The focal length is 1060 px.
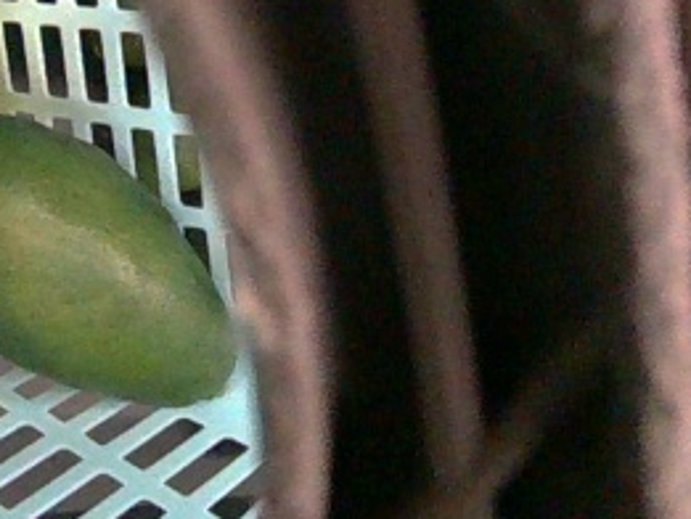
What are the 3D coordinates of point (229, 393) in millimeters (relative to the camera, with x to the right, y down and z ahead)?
(-27, 31, 255)

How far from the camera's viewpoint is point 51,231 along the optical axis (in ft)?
0.826

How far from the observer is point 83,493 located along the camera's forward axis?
0.809 feet

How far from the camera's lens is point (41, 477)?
0.825ft

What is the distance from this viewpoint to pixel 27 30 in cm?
27.9

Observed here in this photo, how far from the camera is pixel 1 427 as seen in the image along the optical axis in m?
0.266

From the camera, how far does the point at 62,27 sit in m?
0.274

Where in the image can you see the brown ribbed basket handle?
(594, 141)

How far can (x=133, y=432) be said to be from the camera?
0.263m

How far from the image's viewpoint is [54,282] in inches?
10.00
